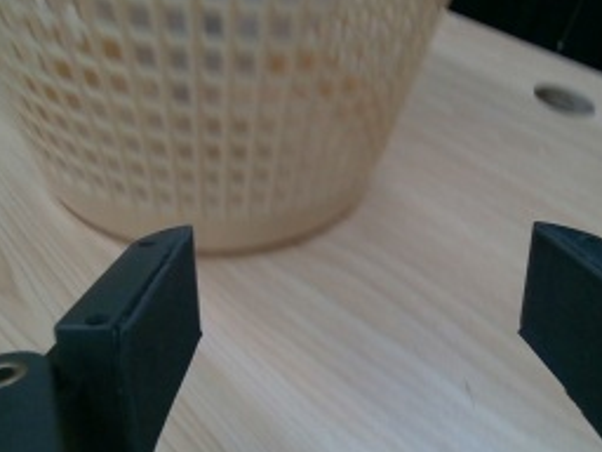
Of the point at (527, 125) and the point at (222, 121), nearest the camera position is the point at (222, 121).
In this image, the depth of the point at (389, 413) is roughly 7 inches.
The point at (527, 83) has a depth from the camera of 16 inches.
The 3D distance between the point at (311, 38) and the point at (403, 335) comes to 5 inches.
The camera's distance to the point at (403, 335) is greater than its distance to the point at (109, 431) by 6 inches.
